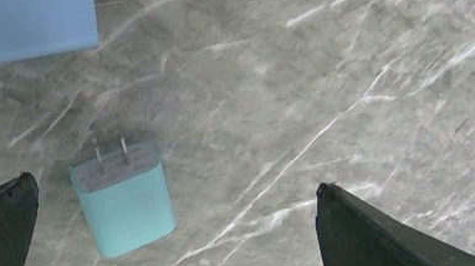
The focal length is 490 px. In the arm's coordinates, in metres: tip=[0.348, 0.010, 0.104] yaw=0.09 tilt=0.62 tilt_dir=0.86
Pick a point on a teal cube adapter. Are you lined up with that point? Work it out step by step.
Teal cube adapter: pixel (119, 185)
Where the gripper would land if it went straight down: (92, 89)
Error right in the image: about 0.003 m
Error up in the image: about -0.038 m
Image right, in the arm's axes = (cos(yaw), sin(yaw)) = (cos(0.09), sin(0.09)) = (0.996, 0.090)
Image up, in the arm's axes = (-sin(yaw), cos(yaw)) = (-0.090, 0.996)
Move = error right * image right + error up * image up = 0.003 * (0.996, 0.090) + (-0.038) * (-0.090, 0.996) = (0.006, -0.038) m
New position = tip + move = (0.348, 0.010) + (0.006, -0.038) = (0.354, -0.028) m
Length of the move = sqrt(0.006^2 + (-0.038)^2) = 0.038 m
Lined up (within 0.02 m)? 0.038 >= 0.02, so no
